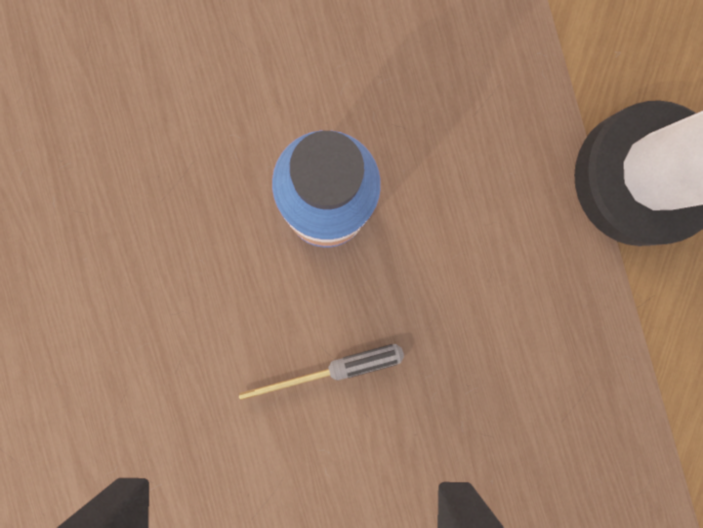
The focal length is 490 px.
Q1. Please report the distance between the lens and the screwdriver seen at (342,369).
A1. approximately 295 millimeters

Q2. In this picture, how far from the camera is the bottle seen at (326,187)?
A2. approximately 194 millimeters

Q3. Checking: how far is the surface at (134,87) from my camera right now?
A3. approximately 304 millimeters

Q4. Find the depth of the surface at (421,489).
A4. approximately 309 millimeters

Q5. Depth estimate for the surface at (106,53), please.
A5. approximately 304 millimeters

Q6. What distance is the surface at (557,433) from the camera at?
A6. approximately 314 millimeters

Q7. what depth is the surface at (284,510) at
A7. approximately 304 millimeters

